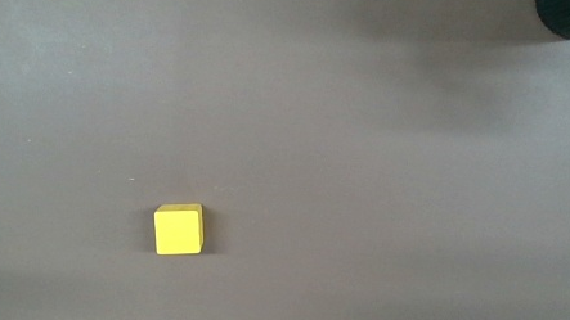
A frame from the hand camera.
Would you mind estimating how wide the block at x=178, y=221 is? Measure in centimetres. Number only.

5.3

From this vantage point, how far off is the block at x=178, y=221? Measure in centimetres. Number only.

54.8

